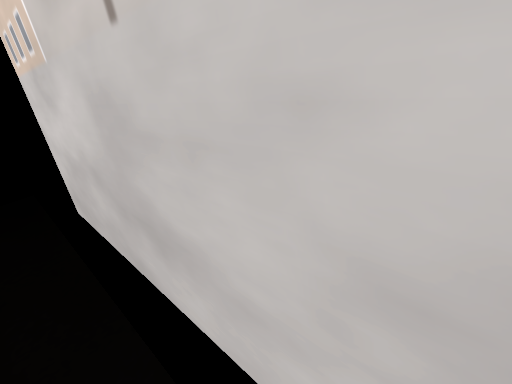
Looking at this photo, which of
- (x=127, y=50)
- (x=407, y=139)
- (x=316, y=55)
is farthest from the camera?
(x=127, y=50)

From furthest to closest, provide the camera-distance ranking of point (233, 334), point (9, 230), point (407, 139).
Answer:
point (9, 230) → point (233, 334) → point (407, 139)

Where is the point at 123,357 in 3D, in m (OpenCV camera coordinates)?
(-0.628, 0.784, 1.412)

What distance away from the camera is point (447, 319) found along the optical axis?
0.509 m

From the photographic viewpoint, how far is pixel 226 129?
0.758m

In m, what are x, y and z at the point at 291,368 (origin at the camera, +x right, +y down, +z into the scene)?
(0.120, 0.595, 1.004)

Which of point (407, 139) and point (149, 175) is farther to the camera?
point (149, 175)

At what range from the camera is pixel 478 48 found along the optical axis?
13.63 inches

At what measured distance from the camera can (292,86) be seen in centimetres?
55.8

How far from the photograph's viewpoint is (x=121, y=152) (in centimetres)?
143.5

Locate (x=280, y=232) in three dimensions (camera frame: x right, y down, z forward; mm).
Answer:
(62, 103, 758)

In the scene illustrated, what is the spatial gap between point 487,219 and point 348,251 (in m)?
0.257

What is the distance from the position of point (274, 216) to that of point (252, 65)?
0.354 metres

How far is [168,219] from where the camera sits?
1317 millimetres

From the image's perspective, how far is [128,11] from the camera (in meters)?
0.885

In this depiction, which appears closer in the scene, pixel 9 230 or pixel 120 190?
pixel 120 190

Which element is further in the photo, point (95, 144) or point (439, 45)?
point (95, 144)

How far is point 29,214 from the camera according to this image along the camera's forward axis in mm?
3305

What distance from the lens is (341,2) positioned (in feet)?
1.434

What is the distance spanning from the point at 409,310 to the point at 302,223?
0.267m

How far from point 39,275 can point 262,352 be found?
189.8 centimetres

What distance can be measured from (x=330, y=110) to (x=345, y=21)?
135mm

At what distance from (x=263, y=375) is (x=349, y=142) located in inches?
42.89
